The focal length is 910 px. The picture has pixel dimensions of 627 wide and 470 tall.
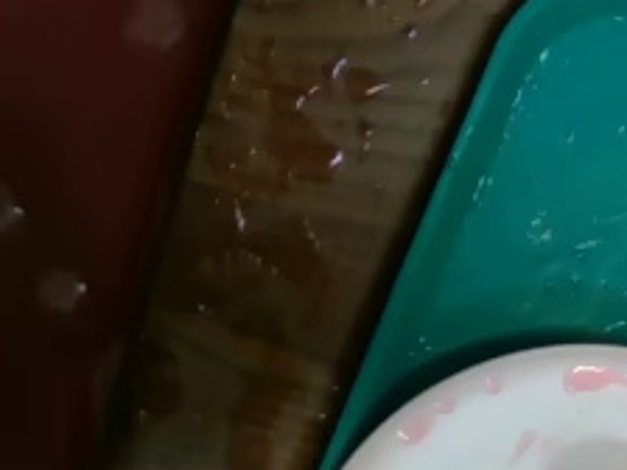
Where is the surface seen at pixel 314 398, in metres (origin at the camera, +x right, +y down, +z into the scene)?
(0.001, 0.054, 0.308)

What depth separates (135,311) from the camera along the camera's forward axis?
30.7 centimetres

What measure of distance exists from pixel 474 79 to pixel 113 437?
0.164 metres

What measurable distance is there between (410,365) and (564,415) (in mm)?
55

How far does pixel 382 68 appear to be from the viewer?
0.297m

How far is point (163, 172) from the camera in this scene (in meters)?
0.301

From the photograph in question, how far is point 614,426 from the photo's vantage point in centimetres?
29.4

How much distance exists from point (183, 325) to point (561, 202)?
5.04 inches

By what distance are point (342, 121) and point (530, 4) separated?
69mm

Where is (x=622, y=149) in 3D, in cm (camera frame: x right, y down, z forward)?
(10.1, -2.9, 29.1)

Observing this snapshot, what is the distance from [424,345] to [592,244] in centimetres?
6.6

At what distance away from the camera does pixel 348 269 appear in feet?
0.996

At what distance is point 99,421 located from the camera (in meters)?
0.310

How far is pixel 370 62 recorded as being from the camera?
0.976 feet

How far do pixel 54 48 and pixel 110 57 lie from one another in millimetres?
15

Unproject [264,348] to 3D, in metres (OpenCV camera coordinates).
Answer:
(-0.015, 0.037, 0.308)

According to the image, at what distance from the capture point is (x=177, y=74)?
11.69 inches

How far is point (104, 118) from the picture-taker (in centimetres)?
30.0
